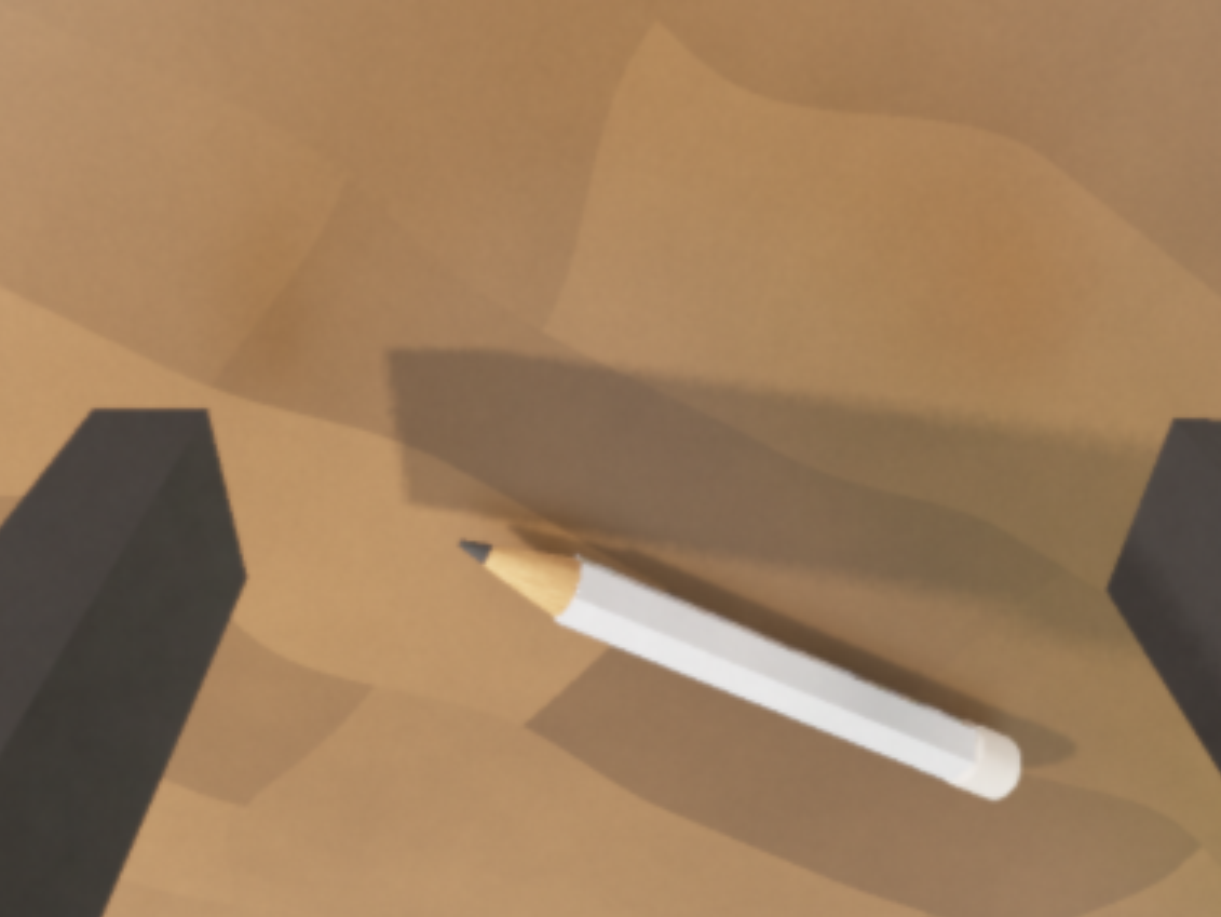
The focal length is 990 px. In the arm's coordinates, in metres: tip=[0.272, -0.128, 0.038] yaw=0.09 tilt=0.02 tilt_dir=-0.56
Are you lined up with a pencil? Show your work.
Pencil: pixel (756, 665)
Spot straight below the gripper: (661, 394)
Error right in the picture ≈ 0.014 m
Error up in the picture ≈ -0.040 m
Picture right, in the arm's axes = (cos(yaw), sin(yaw)) = (cos(0.09), sin(0.09)) = (0.996, 0.090)
Picture up, in the arm's axes = (-sin(yaw), cos(yaw)) = (-0.090, 0.996)
Move = error right * picture right + error up * picture up = 0.014 * (0.996, 0.090) + (-0.040) * (-0.090, 0.996) = (0.018, -0.039) m
Goal = tip + move = (0.272, -0.128) + (0.018, -0.039) = (0.290, -0.167) m
Length of the move = sqrt(0.018^2 + (-0.039)^2) = 0.043 m
Lined up (within 0.02 m)? 0.043 >= 0.02, so no
